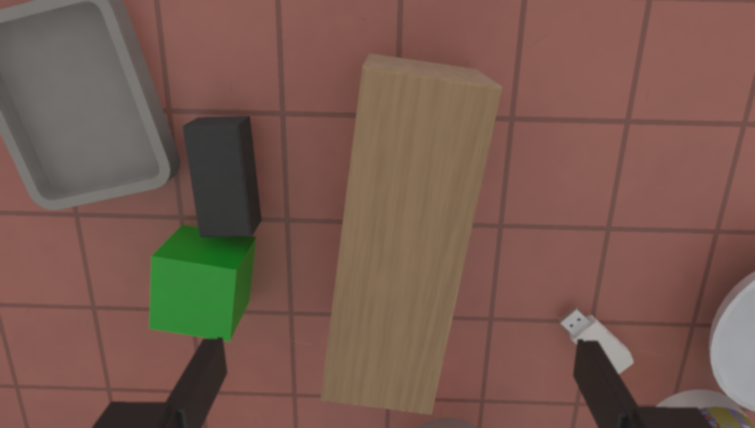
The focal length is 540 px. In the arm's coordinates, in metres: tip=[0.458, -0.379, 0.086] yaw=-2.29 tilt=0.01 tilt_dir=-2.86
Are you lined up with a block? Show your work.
Block: pixel (406, 228)
Going straight down, the gripper lands at: (396, 256)
Error right in the picture ≈ 0.004 m
Error up in the picture ≈ 0.013 m
Picture right, in the arm's axes = (cos(yaw), sin(yaw)) = (cos(-2.29), sin(-2.29)) = (-0.659, -0.752)
Picture up, in the arm's axes = (-sin(yaw), cos(yaw)) = (0.752, -0.659)
Move = error right × picture right + error up × picture up = 0.004 × (-0.659, -0.752) + 0.013 × (0.752, -0.659) = (0.007, -0.012) m
New position = tip + move = (0.458, -0.379) + (0.007, -0.012) = (0.465, -0.391) m
Distance to move = √(0.007² + (-0.012)²) = 0.014 m
Lined up (within 0.02 m)? 0.014 < 0.02, so yes
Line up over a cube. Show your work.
Cube: pixel (200, 283)
Going straight down, the gripper lands at: (396, 256)
Error right in the picture ≈ -0.093 m
Error up in the picture ≈ -0.027 m
Picture right, in the arm's axes = (cos(yaw), sin(yaw)) = (cos(-2.29), sin(-2.29)) = (-0.659, -0.752)
Picture up, in the arm's axes = (-sin(yaw), cos(yaw)) = (0.752, -0.659)
Move = error right × picture right + error up × picture up = -0.093 × (-0.659, -0.752) + (-0.027) × (0.752, -0.659) = (0.041, 0.088) m
New position = tip + move = (0.458, -0.379) + (0.041, 0.088) = (0.499, -0.291) m
Distance to move = √(0.041² + 0.088²) = 0.097 m
Lined up to begin with (within 0.02 m)? 0.097 ≥ 0.02, so no
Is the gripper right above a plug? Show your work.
Plug: pixel (596, 332)
Going straight down, the gripper lands at: (396, 256)
Error right in the picture ≈ 0.110 m
Error up in the picture ≈ -0.072 m
Picture right, in the arm's axes = (cos(yaw), sin(yaw)) = (cos(-2.29), sin(-2.29)) = (-0.659, -0.752)
Picture up, in the arm's axes = (-sin(yaw), cos(yaw)) = (0.752, -0.659)
Move = error right × picture right + error up × picture up = 0.110 × (-0.659, -0.752) + (-0.072) × (0.752, -0.659) = (-0.127, -0.035) m
New position = tip + move = (0.458, -0.379) + (-0.127, -0.035) = (0.331, -0.414) m
Distance to move = √((-0.127)² + (-0.035)²) = 0.132 m
Lined up (within 0.02 m)? 0.132 ≥ 0.02, so no
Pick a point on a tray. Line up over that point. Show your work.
Tray: pixel (80, 103)
Going straight down, the gripper lands at: (396, 256)
Error right in the picture ≈ -0.155 m
Error up in the picture ≈ 0.053 m
Picture right, in the arm's axes = (cos(yaw), sin(yaw)) = (cos(-2.29), sin(-2.29)) = (-0.659, -0.752)
Picture up, in the arm's axes = (-sin(yaw), cos(yaw)) = (0.752, -0.659)
Move = error right × picture right + error up × picture up = -0.155 × (-0.659, -0.752) + 0.053 × (0.752, -0.659) = (0.142, 0.082) m
New position = tip + move = (0.458, -0.379) + (0.142, 0.082) = (0.600, -0.297) m
Distance to move = √(0.142² + 0.082²) = 0.164 m
Lined up to begin with (within 0.02 m)? 0.164 ≥ 0.02, so no
